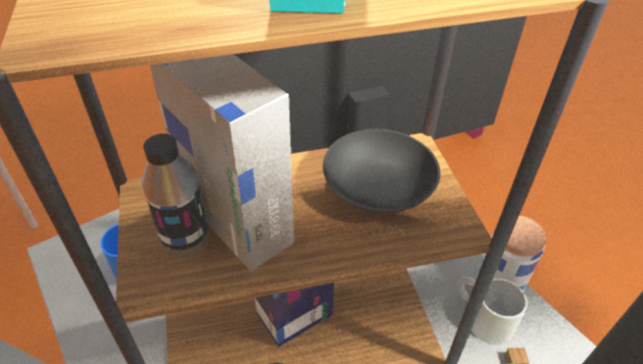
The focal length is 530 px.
Input: What's nearer the camera in this picture, the spot at x=2, y=124 or the mug at x=500, y=303?
Options: the mug at x=500, y=303 | the spot at x=2, y=124
Output: the spot at x=2, y=124
Input: What's nearer the camera in this picture, the spot at x=580, y=237 or the spot at x=518, y=289?
Options: the spot at x=518, y=289 | the spot at x=580, y=237
Output: the spot at x=518, y=289
Input: What's nearer the camera in this picture, the spot at x=251, y=203 or the spot at x=422, y=281?
Options: the spot at x=422, y=281 | the spot at x=251, y=203
Output: the spot at x=251, y=203
Input: What's nearer the camera in this picture, the spot at x=567, y=140 or the cube at x=516, y=356?
Options: the cube at x=516, y=356 | the spot at x=567, y=140
Output: the cube at x=516, y=356
Input: Determine whether the spot at x=542, y=246 is located at a distance greater than 130 centimeters from the camera.
Options: Yes | No
Output: No
Input: Distance, the spot at x=518, y=289 to the cube at x=516, y=356?
Options: 16.1 centimeters | 9.4 centimeters | 5.5 centimeters | 3.2 centimeters
Output: 9.4 centimeters
